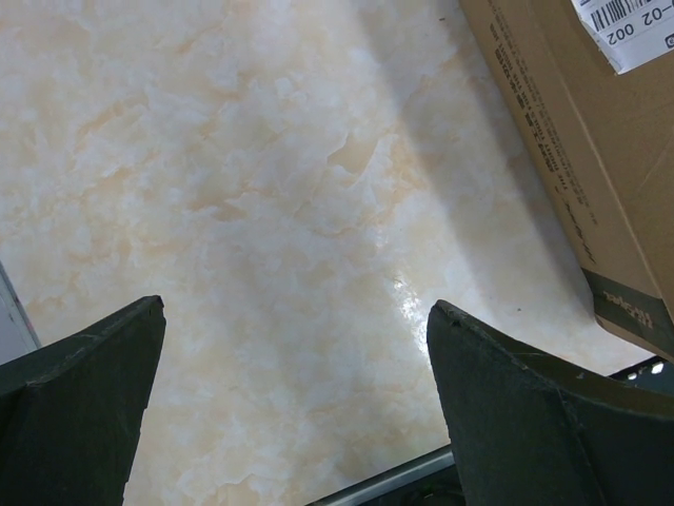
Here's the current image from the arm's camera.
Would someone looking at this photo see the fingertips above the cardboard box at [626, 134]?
no
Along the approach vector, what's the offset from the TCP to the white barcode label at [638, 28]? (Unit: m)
about 0.12 metres
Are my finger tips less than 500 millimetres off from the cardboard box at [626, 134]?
yes
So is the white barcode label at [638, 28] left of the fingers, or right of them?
right
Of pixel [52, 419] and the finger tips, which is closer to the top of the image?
the finger tips
